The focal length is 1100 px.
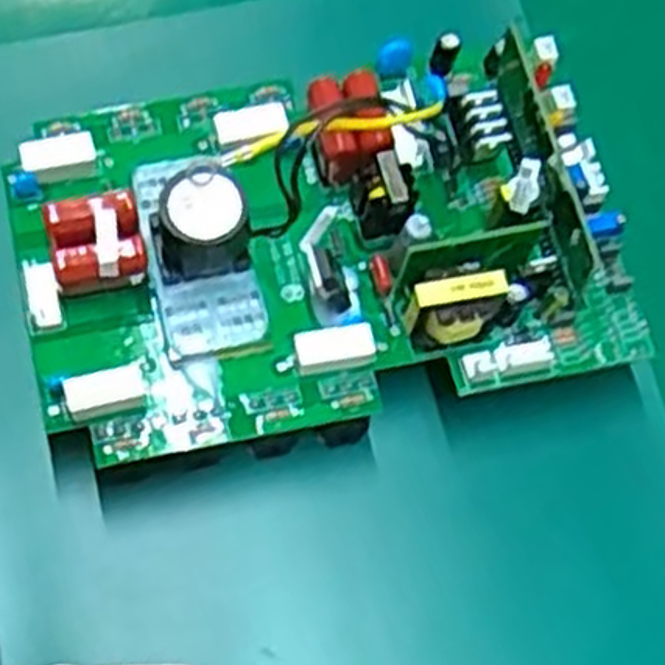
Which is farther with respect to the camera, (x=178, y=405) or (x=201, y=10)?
(x=201, y=10)

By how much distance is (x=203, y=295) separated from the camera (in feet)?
1.060

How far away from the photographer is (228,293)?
0.324 m

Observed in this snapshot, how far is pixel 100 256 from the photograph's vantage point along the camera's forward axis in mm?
312

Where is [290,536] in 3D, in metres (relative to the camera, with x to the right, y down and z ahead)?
(-0.013, 0.063, 0.337)

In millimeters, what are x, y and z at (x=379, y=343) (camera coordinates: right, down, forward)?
(14, 4, 330)

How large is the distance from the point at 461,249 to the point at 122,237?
96mm

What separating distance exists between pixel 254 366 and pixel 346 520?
5.9 centimetres

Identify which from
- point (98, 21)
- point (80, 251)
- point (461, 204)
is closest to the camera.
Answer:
point (80, 251)

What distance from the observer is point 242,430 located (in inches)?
12.44

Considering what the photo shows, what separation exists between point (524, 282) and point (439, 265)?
0.027 metres

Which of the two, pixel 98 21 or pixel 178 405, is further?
pixel 98 21

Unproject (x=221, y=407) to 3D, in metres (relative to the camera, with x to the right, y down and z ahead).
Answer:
(-0.032, 0.022, 0.317)

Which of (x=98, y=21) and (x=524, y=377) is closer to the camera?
(x=524, y=377)

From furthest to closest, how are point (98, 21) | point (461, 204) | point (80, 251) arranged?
point (98, 21) > point (461, 204) > point (80, 251)

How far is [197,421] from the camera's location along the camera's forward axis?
314 mm

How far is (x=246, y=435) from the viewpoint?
31.7 cm

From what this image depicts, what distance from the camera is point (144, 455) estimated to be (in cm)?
31.1

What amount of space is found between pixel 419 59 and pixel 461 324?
0.100 m

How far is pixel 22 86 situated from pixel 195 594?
19.8cm

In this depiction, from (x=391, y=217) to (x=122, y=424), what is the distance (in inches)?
3.99

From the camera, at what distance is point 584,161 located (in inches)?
14.02

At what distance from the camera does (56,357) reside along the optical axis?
1.042 ft
